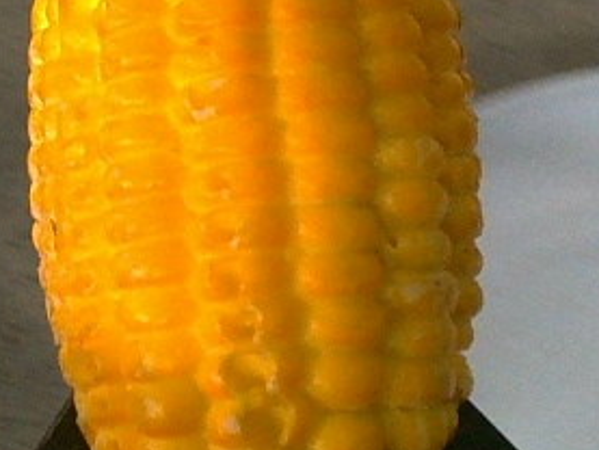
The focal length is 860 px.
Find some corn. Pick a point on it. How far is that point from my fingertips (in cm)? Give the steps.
Where the fingertips would meet: at (252, 353), depth: about 10.0 cm
Corn: at (258, 219), depth: about 7.0 cm
Ahead = object depth - fingertip depth = 7.0 - 10.0 = -3.0 cm
Right of the fingertips: about -0.2 cm
Down from the fingertips: about -1.8 cm
Total distance = sqrt(ahead^2 + right^2 + down^2) = sqrt((-3.0)^2 + (-0.2)^2 + (-1.8)^2) = 3.5 cm
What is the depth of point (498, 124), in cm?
24.7
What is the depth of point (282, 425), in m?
0.068
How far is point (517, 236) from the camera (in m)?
0.232
